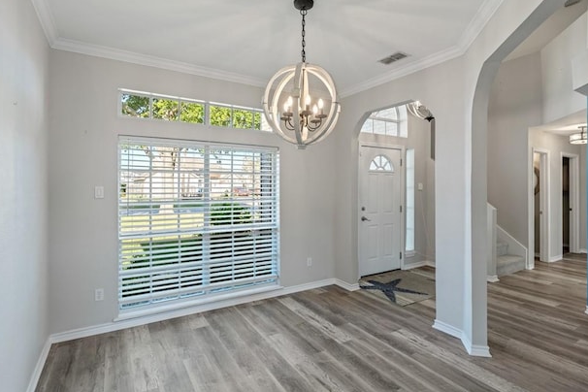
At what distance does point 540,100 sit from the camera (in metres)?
5.29

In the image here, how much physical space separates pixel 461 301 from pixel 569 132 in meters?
5.34

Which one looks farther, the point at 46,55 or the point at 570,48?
the point at 570,48

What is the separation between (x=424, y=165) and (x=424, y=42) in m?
3.11

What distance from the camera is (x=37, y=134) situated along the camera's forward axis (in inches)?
93.6

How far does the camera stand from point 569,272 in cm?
505

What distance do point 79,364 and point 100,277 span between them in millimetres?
798

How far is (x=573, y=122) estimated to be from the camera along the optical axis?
5113mm

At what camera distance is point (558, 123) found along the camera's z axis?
5167mm

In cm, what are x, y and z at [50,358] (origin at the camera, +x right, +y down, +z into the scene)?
(-207, 139, 257)

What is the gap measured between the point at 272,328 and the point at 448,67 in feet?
10.7

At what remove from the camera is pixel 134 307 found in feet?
10.6

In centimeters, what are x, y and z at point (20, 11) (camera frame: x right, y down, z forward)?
(-174, -118, 193)

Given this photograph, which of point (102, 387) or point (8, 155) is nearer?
point (8, 155)

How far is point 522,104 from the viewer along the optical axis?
549cm

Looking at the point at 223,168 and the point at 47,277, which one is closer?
the point at 47,277

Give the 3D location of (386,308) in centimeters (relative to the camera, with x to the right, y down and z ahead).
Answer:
(113, 137, 361)

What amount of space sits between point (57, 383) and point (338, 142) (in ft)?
13.1

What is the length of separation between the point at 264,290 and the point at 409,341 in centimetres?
187

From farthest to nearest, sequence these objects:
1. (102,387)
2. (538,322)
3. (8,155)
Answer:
1. (538,322)
2. (102,387)
3. (8,155)

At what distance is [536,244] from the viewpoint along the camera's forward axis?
609 cm

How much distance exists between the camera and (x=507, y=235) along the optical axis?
5590 mm

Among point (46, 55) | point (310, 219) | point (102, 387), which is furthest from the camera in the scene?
point (310, 219)
